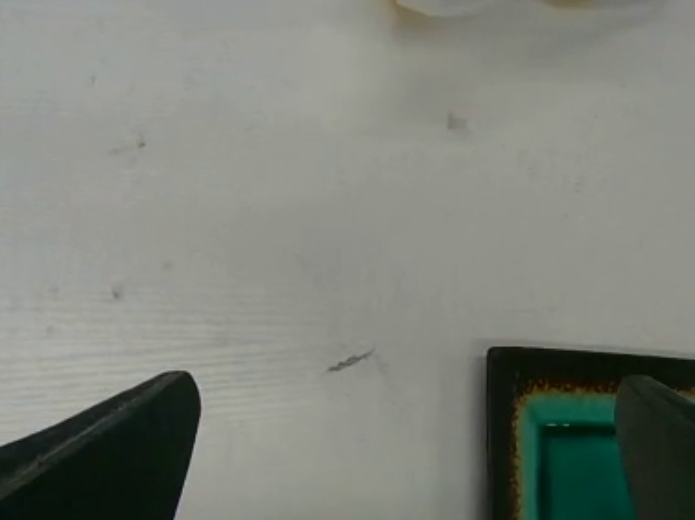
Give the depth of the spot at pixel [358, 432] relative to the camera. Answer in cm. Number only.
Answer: 40.6
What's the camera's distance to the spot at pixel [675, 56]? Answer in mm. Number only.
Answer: 536
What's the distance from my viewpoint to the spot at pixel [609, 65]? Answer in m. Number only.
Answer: 0.519
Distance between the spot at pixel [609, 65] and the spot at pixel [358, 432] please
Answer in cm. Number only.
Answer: 32.5
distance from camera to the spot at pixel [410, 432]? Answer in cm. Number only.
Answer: 41.2
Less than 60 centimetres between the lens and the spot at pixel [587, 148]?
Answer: yes
